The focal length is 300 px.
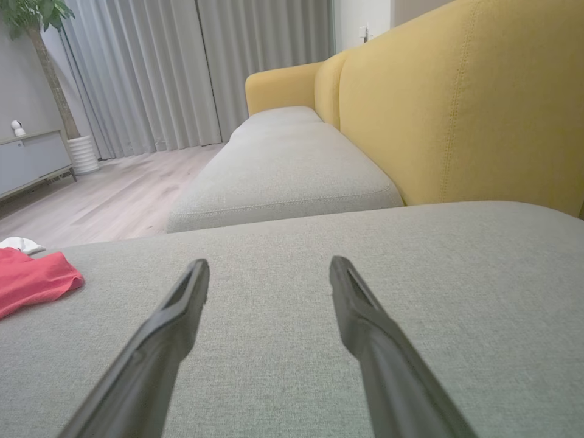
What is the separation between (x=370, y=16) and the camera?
2.022 meters

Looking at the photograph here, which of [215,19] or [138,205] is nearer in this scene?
[138,205]

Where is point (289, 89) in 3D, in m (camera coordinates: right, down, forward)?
(-0.032, -1.155, 2.795)

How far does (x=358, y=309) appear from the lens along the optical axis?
8.4 centimetres

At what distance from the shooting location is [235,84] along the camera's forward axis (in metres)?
3.632

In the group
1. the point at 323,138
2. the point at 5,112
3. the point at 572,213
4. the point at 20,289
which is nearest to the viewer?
the point at 20,289

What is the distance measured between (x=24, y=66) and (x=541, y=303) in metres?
4.062

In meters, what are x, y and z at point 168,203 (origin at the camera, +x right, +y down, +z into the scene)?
(-0.780, -0.099, 1.851)

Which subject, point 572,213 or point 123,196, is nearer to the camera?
point 572,213

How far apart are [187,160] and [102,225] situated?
1599 millimetres

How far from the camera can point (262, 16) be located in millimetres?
3386

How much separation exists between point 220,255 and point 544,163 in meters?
0.593

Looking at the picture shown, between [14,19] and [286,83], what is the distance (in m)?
2.555

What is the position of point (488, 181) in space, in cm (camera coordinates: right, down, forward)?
(36.1, -6.8, 58.7)

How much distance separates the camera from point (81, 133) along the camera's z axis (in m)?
3.419

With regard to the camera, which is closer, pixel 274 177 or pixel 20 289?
pixel 20 289

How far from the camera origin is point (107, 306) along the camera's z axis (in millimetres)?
295

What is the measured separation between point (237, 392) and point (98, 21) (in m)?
4.355

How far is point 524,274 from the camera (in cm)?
29.6

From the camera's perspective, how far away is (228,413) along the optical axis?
187 millimetres

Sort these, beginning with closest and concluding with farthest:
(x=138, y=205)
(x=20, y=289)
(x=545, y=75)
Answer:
1. (x=20, y=289)
2. (x=545, y=75)
3. (x=138, y=205)

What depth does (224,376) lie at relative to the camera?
0.211m

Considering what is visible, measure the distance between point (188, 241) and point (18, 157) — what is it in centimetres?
271.1
